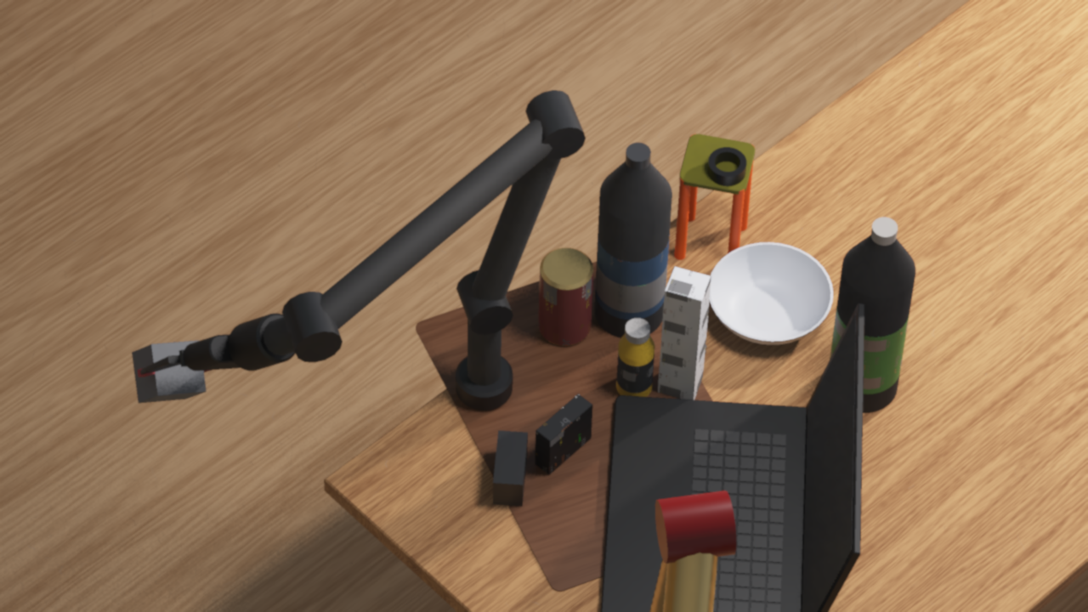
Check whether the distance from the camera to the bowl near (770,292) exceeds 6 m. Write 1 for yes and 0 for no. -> 0
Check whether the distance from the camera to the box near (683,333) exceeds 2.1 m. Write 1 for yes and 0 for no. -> 1
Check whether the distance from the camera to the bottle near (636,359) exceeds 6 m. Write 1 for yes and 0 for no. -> 0
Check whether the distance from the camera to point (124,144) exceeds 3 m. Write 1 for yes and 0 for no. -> 1
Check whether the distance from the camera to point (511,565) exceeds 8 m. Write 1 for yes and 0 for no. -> 0
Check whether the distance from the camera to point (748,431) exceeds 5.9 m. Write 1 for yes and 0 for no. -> 0
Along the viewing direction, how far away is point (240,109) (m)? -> 5.57
